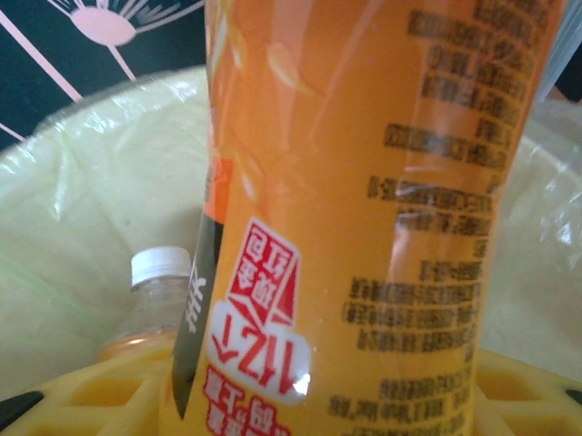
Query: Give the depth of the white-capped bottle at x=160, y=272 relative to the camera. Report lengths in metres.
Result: 0.182m.
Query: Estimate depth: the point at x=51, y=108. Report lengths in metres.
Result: 0.326m.
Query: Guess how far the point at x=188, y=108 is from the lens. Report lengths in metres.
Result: 0.158m.
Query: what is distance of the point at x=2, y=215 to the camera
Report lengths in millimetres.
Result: 144mm.
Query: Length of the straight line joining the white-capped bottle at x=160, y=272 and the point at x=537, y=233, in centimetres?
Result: 16.7cm.
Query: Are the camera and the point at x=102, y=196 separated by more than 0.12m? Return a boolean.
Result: True
